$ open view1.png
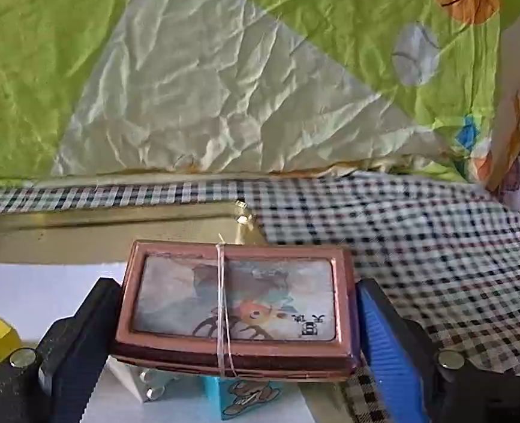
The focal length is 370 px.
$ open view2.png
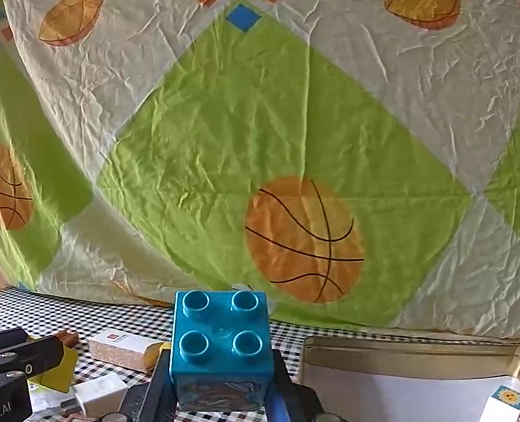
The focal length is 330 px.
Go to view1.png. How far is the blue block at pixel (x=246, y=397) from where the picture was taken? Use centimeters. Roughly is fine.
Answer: 15 centimetres
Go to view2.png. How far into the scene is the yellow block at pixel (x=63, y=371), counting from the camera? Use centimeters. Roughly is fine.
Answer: 16 centimetres
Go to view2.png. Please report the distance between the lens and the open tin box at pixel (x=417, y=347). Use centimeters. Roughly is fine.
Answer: 30 centimetres
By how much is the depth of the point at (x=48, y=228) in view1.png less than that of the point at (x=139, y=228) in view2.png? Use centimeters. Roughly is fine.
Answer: 25 centimetres
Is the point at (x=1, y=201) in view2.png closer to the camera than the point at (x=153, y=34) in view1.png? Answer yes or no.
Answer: No
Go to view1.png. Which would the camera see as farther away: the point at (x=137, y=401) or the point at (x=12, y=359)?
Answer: The point at (x=137, y=401)
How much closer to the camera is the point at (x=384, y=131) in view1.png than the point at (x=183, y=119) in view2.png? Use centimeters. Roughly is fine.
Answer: 6 centimetres
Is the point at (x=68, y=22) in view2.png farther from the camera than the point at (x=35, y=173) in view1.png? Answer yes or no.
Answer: Yes
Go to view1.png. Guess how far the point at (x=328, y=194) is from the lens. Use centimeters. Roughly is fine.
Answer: 35 centimetres
